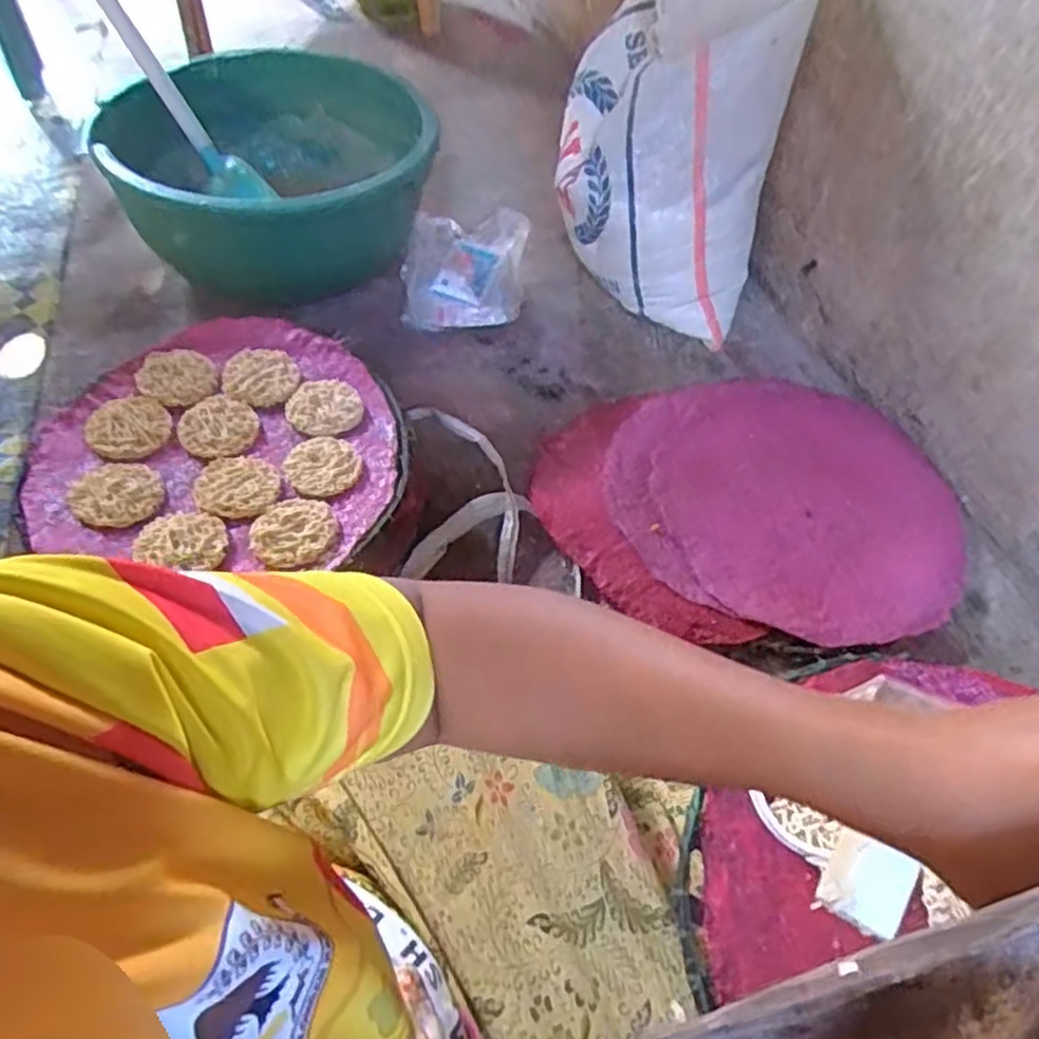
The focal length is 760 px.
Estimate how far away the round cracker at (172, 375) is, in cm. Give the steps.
Opposite edges: (134, 378), (219, 378)
Physical size ≈ 8.8 cm
Size in pixels = 219 - 134 = 85 px
Depth = focal length · physical size / size in pixels = 760 · 8.8 / 85 = 78.7 cm
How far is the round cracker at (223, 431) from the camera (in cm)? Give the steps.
Opposite edges: (176, 427), (261, 427)
Physical size ≈ 8.4 cm
Size in pixels = 261 - 176 = 85 px
Depth = focal length · physical size / size in pixels = 760 · 8.4 / 85 = 75.1 cm
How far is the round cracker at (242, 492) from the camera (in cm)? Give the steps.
Opposite edges: (193, 488), (282, 488)
Physical size ≈ 8.3 cm
Size in pixels = 282 - 193 = 89 px
Depth = focal length · physical size / size in pixels = 760 · 8.3 / 89 = 70.9 cm
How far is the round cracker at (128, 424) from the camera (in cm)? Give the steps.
Opposite edges: (84, 428), (173, 428)
Physical size ≈ 8.8 cm
Size in pixels = 173 - 84 = 89 px
Depth = focal length · physical size / size in pixels = 760 · 8.8 / 89 = 75.1 cm
